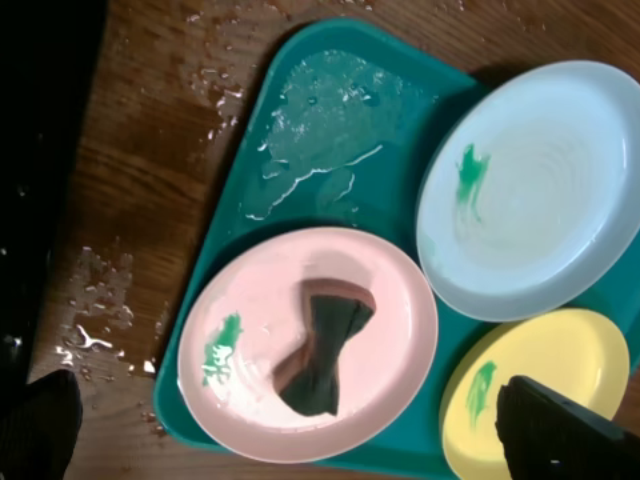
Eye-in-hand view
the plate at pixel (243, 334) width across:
0.187m
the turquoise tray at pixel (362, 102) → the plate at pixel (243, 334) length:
0.175m
